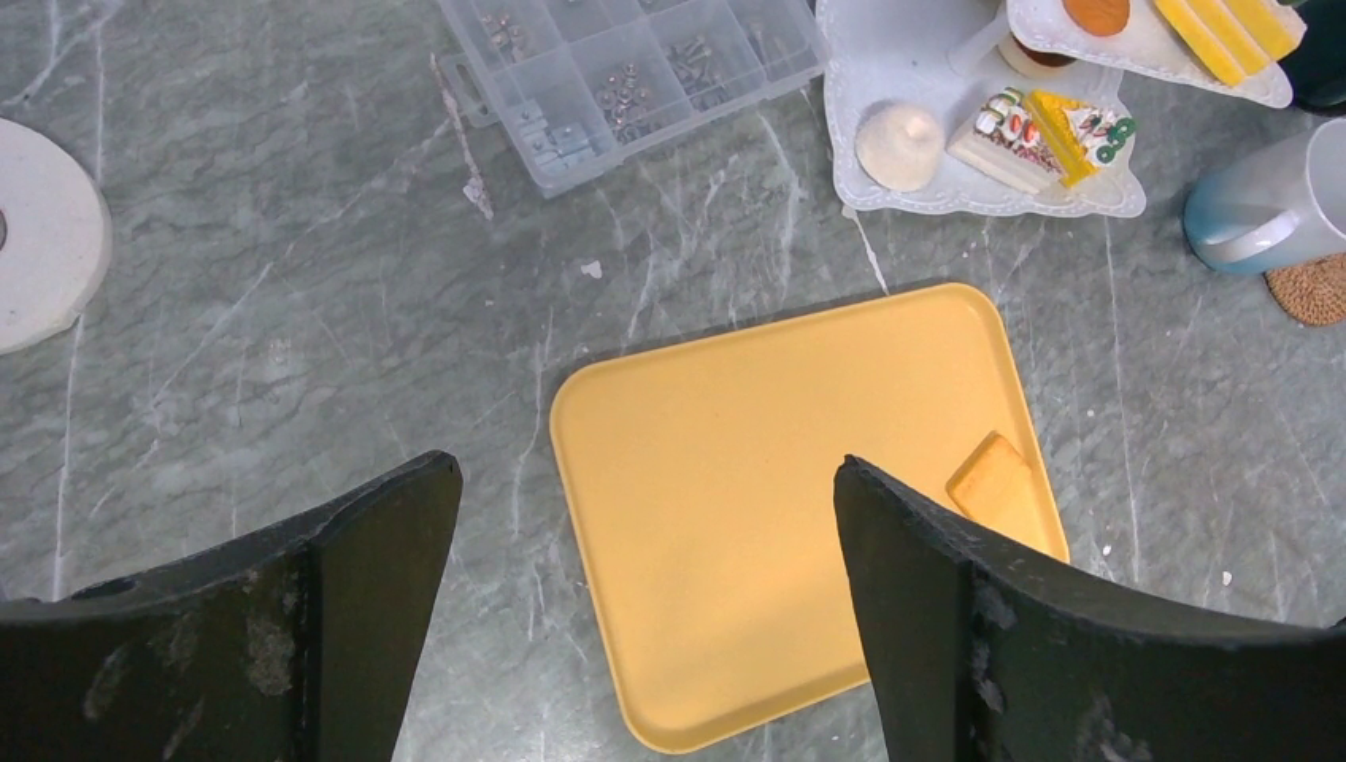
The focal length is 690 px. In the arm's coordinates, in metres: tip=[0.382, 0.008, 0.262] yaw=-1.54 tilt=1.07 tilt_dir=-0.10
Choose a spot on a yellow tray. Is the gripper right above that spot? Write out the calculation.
Yellow tray: at (708, 427)
Going straight down, the gripper lands at: (563, 488)
Error right in the image ≈ 0.084 m
Error up in the image ≈ 0.037 m
Image right, in the arm's axes = (cos(yaw), sin(yaw)) = (cos(-1.54), sin(-1.54)) = (0.031, -1.000)
Image up, in the arm's axes = (-sin(yaw), cos(yaw)) = (1.000, 0.031)
Move = error right × image right + error up × image up = 0.084 × (0.031, -1.000) + 0.037 × (1.000, 0.031) = (0.040, -0.083) m
Goal = tip + move = (0.382, 0.008) + (0.040, -0.083) = (0.422, -0.075) m
Length of the move = √(0.040² + (-0.083)²) = 0.092 m
Lined up (within 0.02 m)? 0.092 ≥ 0.02, so no
